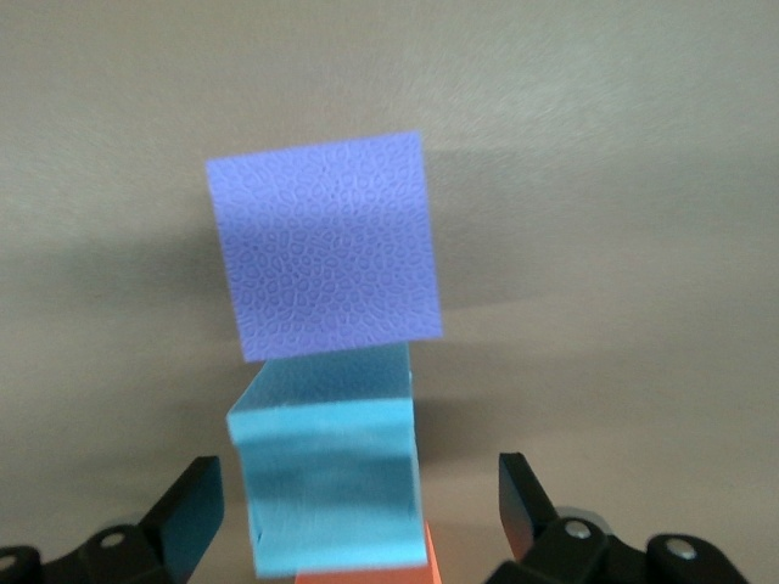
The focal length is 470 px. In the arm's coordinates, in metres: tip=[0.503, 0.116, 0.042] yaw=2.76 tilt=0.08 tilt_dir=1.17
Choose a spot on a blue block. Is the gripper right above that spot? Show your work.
Blue block: pixel (330, 488)
Going straight down, the gripper lands at: (361, 465)
Error right in the picture: about -0.006 m
Error up in the picture: about 0.016 m (measured parallel to the ground, though from here the point appears below the landing spot)
Picture right, in the arm's axes = (cos(yaw), sin(yaw)) = (cos(2.76), sin(2.76)) = (-0.928, 0.372)
Picture up, in the arm's axes = (-sin(yaw), cos(yaw)) = (-0.372, -0.928)
Move = error right * picture right + error up * picture up = -0.006 * (-0.928, 0.372) + 0.016 * (-0.372, -0.928) = (0.000, -0.017) m
New position = tip + move = (0.503, 0.116) + (0.000, -0.017) = (0.503, 0.099) m
Distance to move = sqrt(0.000^2 + (-0.017)^2) = 0.017 m
Lined up (within 0.02 m)? 0.017 < 0.02, so yes
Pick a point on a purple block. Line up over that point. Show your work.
Purple block: pixel (323, 247)
Going straight down, the gripper lands at: (361, 465)
Error right in the picture: about -0.008 m
Error up in the picture: about 0.077 m
Picture right, in the arm's axes = (cos(yaw), sin(yaw)) = (cos(2.76), sin(2.76)) = (-0.928, 0.372)
Picture up, in the arm's axes = (-sin(yaw), cos(yaw)) = (-0.372, -0.928)
Move = error right * picture right + error up * picture up = -0.008 * (-0.928, 0.372) + 0.077 * (-0.372, -0.928) = (-0.021, -0.074) m
New position = tip + move = (0.503, 0.116) + (-0.021, -0.074) = (0.482, 0.042) m
Distance to move = sqrt((-0.021)^2 + (-0.074)^2) = 0.077 m
Lined up to begin with (within 0.02 m)? 0.077 >= 0.02, so no
